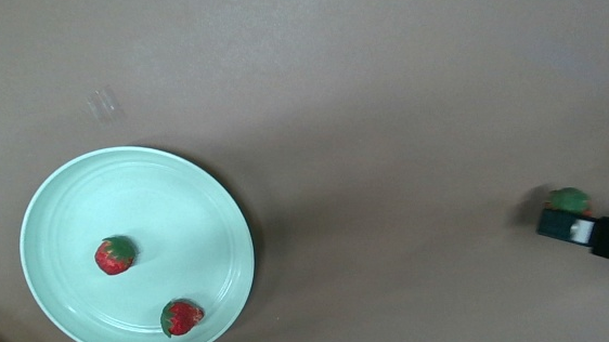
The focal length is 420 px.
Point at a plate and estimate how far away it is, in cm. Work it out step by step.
Pixel: (137, 200)
Opposite edges: (20, 253), (254, 253)
Span in the image = 254 − 20 = 234 px
True span ≈ 19.8 cm
Distance = focal length × true span / span in the image = 420 × 19.8 / 234 = 35.5 cm
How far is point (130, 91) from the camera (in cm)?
34.2
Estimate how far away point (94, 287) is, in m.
0.384
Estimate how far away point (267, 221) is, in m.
0.373
